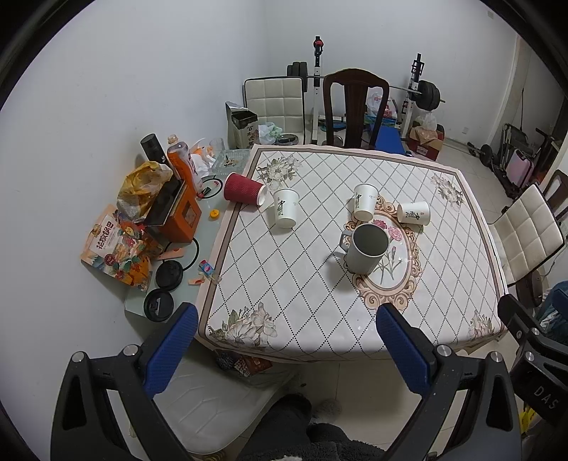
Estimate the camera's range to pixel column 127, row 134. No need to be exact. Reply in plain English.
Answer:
The estimated depth of pixel column 127, row 134 from the camera is 0.44 m.
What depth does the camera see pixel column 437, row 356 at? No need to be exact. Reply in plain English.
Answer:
In this image, the depth of pixel column 437, row 356 is roughly 0.06 m.
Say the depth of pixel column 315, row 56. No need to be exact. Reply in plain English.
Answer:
Measured from the camera, pixel column 315, row 56 is 1.47 m away.
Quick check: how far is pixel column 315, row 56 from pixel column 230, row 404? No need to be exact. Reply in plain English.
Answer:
Between pixel column 315, row 56 and pixel column 230, row 404, the distance is 2.42 m.
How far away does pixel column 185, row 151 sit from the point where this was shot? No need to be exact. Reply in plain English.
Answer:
The camera sees pixel column 185, row 151 at a depth of 0.55 m.
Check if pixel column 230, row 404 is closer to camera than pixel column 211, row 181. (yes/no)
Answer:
Yes.
